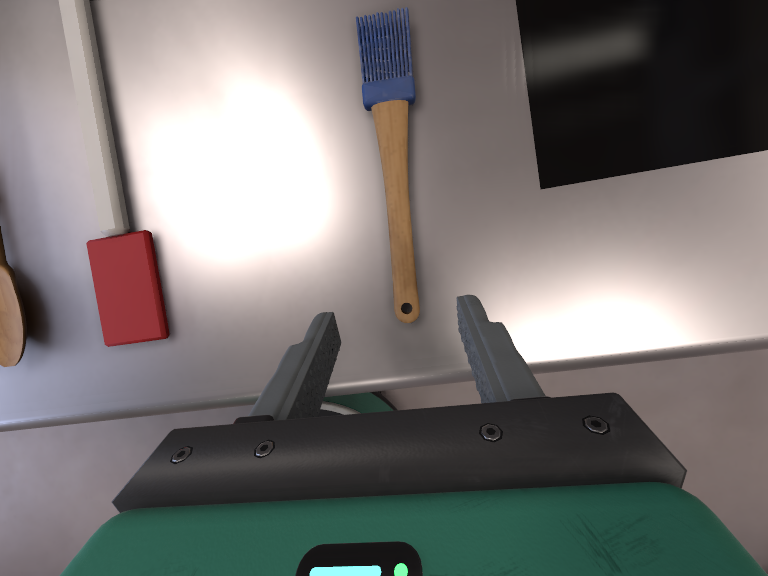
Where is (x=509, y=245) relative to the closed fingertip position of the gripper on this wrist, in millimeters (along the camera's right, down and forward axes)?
(80, -46, 52)

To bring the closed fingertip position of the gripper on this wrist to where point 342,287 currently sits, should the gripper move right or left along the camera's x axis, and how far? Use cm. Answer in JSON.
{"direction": "left", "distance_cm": 3.7}

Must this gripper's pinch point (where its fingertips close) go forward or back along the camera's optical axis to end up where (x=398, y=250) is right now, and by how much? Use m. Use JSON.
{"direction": "forward", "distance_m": 0.051}

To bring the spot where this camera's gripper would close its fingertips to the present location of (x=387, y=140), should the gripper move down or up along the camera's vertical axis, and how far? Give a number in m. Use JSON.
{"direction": "up", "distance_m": 0.117}

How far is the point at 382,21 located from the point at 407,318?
7.84 inches

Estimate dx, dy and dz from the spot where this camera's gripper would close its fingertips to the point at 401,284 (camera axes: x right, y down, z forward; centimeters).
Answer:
(0.6, -1.9, 5.3)

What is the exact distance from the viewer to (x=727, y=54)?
0.195 meters

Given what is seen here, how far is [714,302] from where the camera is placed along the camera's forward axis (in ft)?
0.668

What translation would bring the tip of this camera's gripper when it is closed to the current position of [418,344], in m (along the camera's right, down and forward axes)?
(0.018, 0.024, 0.062)

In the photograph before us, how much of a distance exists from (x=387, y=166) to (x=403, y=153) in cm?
1.4

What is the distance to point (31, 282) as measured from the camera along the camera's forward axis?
0.258m

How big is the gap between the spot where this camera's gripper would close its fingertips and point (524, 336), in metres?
0.108

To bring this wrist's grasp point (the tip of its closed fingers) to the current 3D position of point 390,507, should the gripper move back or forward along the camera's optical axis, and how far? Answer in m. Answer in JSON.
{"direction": "back", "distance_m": 0.109}

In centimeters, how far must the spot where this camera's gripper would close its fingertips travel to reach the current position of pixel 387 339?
6.8

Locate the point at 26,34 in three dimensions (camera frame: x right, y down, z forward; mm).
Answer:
(-284, -201, 248)

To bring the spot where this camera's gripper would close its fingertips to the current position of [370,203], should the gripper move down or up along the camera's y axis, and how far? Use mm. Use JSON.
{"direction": "up", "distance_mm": 78}

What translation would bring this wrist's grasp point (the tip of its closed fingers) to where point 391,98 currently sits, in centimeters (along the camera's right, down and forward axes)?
(-0.2, -14.4, 4.5)

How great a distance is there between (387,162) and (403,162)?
1.1 centimetres

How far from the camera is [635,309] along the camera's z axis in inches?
8.23

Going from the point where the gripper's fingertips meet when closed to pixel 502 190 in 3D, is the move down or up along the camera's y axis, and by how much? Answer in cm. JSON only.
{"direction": "up", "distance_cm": 8.4}
